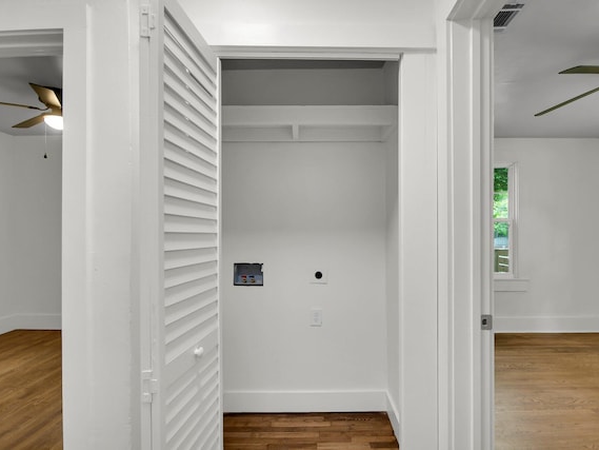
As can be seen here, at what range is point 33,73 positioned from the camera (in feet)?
8.45

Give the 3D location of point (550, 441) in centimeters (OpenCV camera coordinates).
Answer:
(152, 131, 217)

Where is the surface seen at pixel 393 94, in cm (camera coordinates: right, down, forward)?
(59, -83, 231)

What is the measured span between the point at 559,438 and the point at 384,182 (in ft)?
6.27

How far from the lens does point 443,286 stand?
144cm

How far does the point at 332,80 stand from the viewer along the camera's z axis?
2561 mm

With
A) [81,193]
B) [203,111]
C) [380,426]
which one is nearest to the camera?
[81,193]

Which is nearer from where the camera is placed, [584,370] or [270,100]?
[270,100]

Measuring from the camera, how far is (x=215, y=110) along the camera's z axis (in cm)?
156

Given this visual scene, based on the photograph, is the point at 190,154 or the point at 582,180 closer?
the point at 190,154

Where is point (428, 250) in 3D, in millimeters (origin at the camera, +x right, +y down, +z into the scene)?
(539, 105, 1511)

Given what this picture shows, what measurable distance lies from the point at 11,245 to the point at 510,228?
17.9ft

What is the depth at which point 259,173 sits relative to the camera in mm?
2542

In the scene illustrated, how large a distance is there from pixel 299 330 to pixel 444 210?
1468 mm

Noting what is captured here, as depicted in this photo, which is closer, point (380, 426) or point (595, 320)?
point (380, 426)

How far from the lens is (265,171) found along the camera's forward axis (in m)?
2.54

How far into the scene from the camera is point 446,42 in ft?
4.55

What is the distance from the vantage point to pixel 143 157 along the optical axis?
1027 mm

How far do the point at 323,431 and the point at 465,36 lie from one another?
2206mm

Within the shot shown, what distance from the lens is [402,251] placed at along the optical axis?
5.03 ft

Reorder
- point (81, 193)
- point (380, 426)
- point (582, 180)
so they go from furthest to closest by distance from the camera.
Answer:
point (582, 180) > point (380, 426) > point (81, 193)

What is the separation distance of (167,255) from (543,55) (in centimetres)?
263

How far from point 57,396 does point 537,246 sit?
500 centimetres
